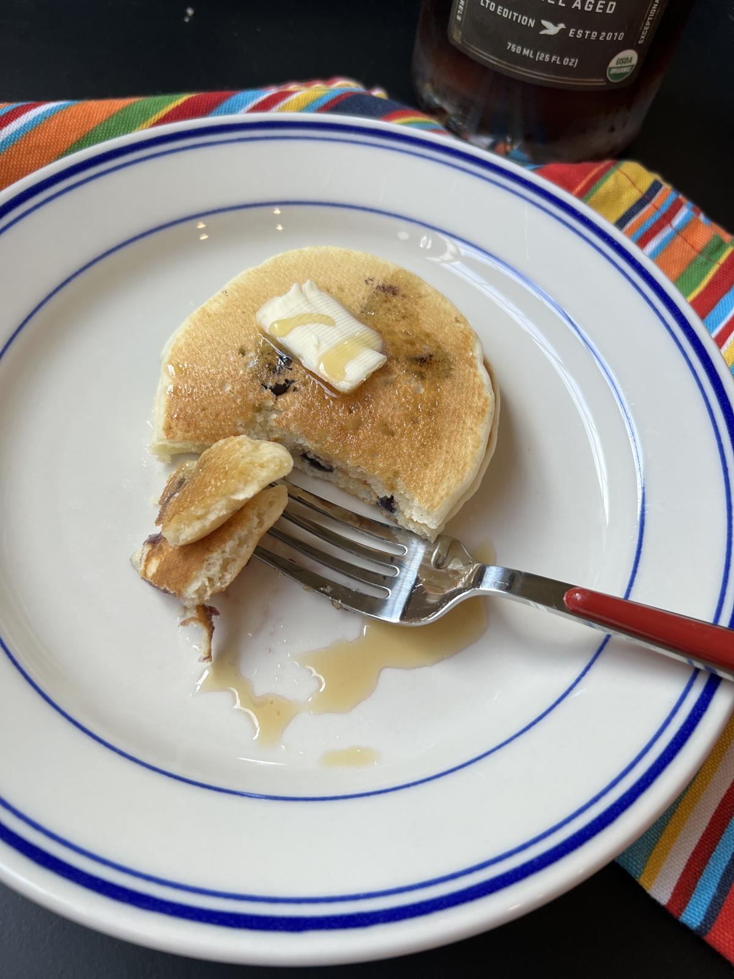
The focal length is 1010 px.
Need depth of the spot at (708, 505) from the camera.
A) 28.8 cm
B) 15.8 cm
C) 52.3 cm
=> A
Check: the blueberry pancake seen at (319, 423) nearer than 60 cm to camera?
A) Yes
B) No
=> A
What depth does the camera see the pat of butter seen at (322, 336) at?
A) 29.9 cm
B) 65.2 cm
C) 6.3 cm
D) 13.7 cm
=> A
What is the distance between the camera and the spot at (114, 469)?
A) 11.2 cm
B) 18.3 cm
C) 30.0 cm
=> C
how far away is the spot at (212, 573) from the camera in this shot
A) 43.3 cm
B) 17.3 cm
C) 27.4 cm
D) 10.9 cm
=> C
